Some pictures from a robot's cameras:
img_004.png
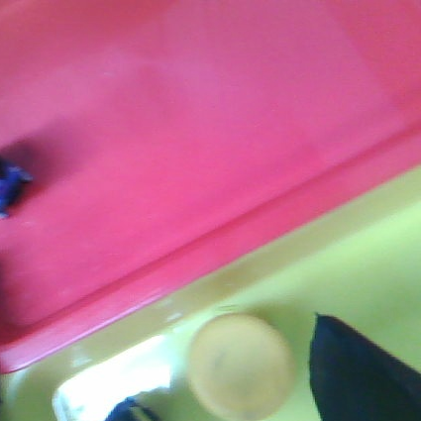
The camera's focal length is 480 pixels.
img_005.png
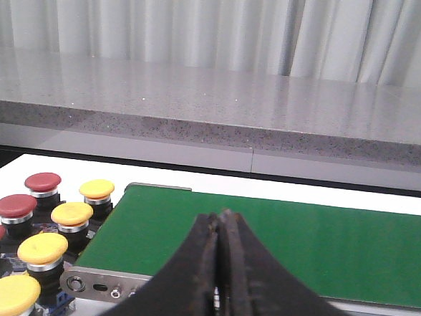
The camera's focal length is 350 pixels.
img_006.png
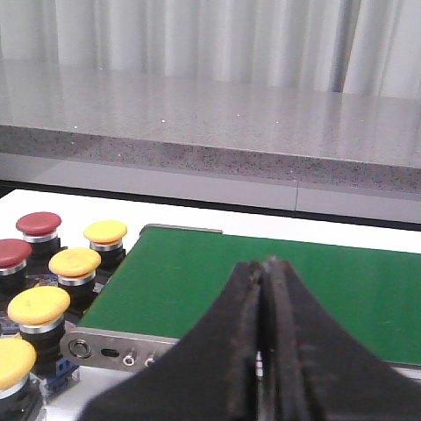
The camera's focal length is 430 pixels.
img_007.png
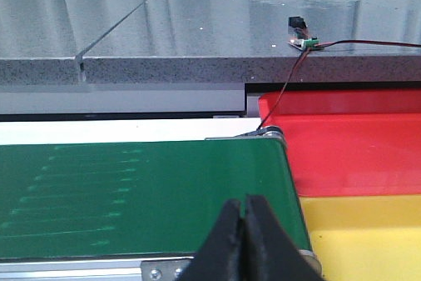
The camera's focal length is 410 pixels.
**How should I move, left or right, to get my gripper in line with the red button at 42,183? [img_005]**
left

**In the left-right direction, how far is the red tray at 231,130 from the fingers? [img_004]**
right 4.5 cm

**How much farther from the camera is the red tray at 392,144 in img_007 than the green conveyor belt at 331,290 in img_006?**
16.3 cm

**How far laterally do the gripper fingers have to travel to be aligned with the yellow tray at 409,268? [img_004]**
right 12.6 cm

